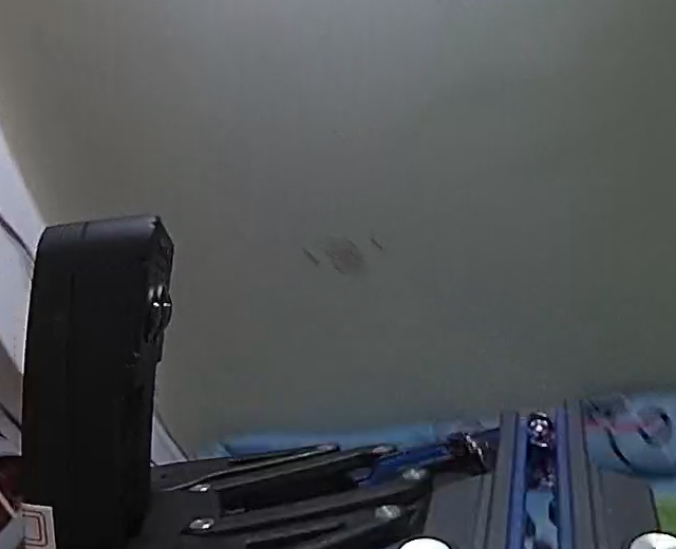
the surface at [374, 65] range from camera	414 millimeters
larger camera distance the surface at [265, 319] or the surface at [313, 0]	the surface at [265, 319]
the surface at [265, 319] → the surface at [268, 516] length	490 millimeters
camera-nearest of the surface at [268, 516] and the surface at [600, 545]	the surface at [600, 545]
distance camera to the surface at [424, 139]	416 millimeters
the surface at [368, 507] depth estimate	145 millimeters
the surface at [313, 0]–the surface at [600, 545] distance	413 millimeters
